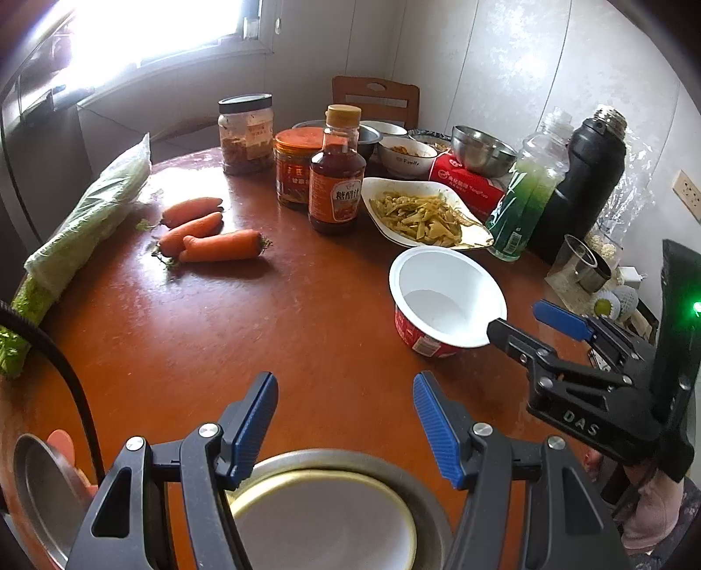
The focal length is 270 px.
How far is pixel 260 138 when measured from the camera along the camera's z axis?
1.220 feet

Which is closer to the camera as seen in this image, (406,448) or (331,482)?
(331,482)

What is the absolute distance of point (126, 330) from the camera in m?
0.206

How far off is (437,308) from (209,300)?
0.725ft

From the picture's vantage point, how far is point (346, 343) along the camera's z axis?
23.5 centimetres

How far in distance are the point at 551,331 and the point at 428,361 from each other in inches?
7.65

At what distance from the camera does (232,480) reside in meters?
0.061

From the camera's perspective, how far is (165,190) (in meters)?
0.372

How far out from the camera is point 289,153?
0.290 m

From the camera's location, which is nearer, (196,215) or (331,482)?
(331,482)

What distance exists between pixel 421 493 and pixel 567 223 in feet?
1.389

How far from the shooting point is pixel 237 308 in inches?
9.53

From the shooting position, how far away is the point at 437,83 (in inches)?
31.91

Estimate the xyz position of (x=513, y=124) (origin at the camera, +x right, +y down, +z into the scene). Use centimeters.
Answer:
(55.8, -61.6, 62.3)

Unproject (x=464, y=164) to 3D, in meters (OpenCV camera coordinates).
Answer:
(0.186, -0.228, 0.357)

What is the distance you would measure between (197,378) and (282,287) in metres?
0.122

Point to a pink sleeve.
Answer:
[653, 509]
